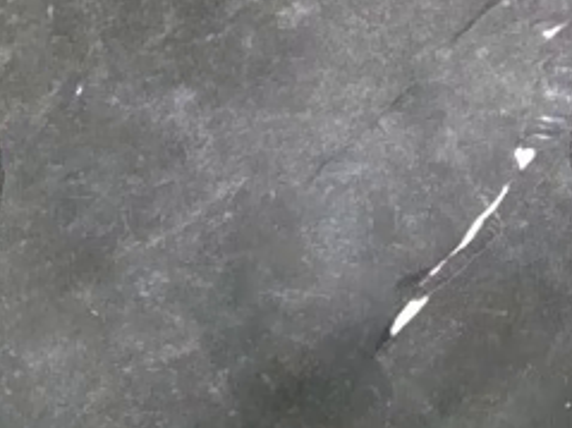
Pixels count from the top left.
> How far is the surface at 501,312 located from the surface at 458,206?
Straight line: 4 centimetres.
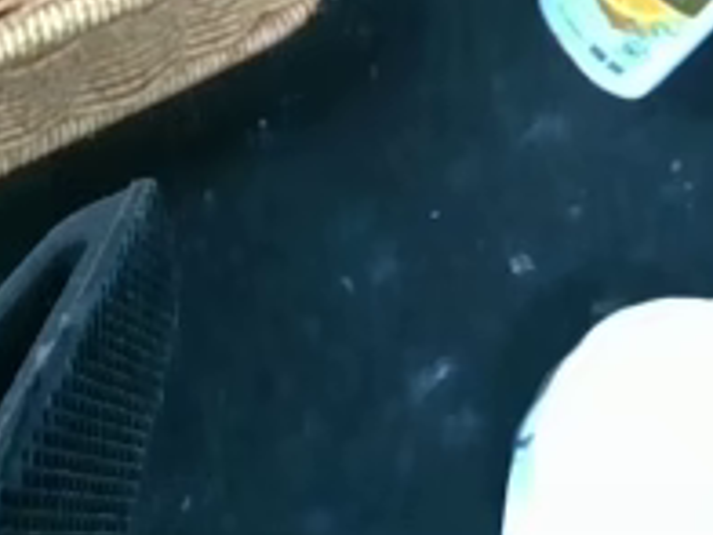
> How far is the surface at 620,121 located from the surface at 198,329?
Straight line: 15 centimetres.
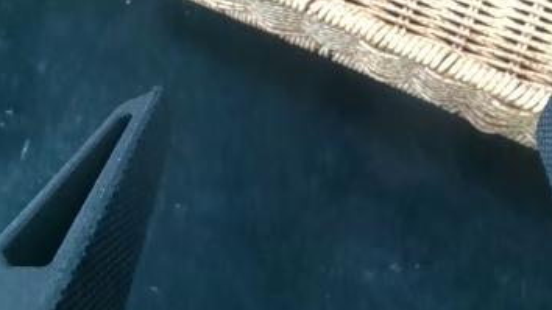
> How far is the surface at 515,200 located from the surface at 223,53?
Straight line: 16 centimetres.
